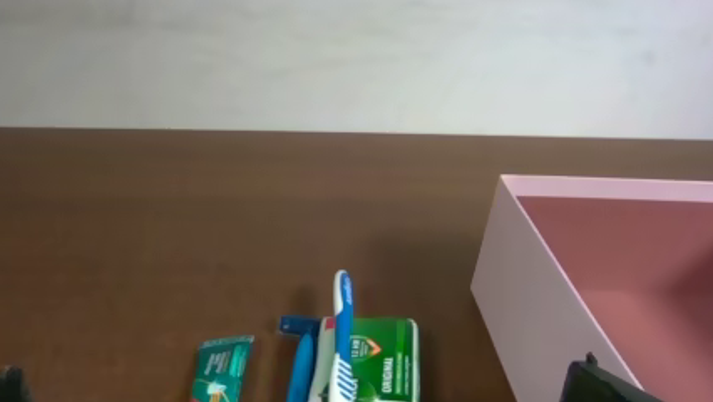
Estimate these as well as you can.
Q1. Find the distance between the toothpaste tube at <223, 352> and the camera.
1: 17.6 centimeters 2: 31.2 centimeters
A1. 2

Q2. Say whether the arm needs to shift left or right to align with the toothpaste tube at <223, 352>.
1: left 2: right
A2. 1

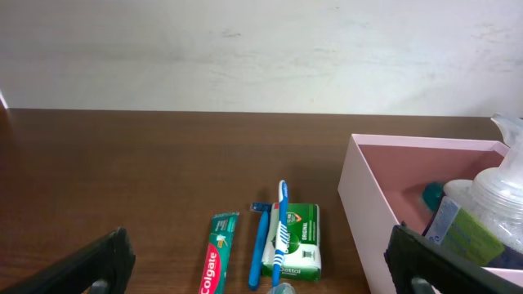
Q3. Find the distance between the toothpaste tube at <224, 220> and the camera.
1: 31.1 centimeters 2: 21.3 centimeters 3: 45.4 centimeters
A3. 1

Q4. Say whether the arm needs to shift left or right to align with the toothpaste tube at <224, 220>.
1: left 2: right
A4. 1

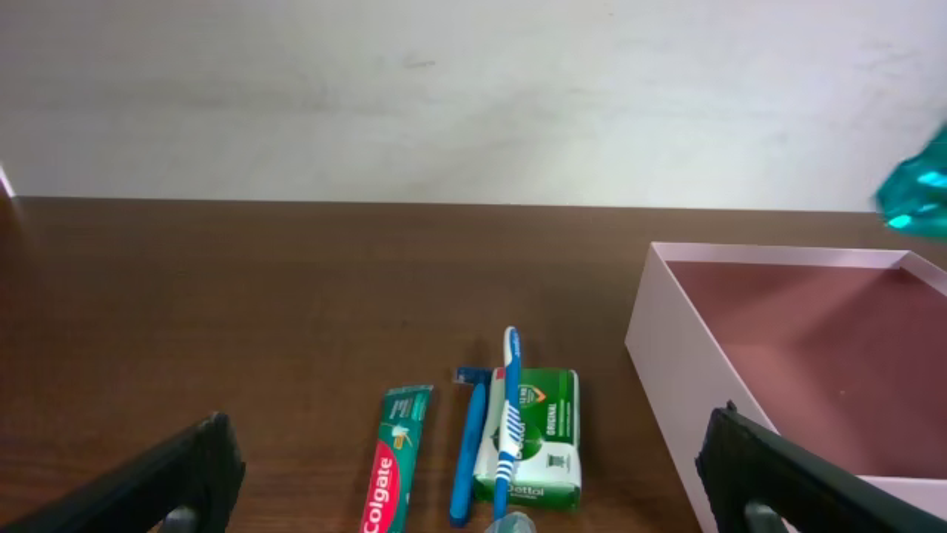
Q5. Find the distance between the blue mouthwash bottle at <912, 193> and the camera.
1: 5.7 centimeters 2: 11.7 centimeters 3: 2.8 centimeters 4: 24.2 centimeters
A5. 4

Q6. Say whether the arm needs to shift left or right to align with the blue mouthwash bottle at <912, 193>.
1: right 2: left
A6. 1

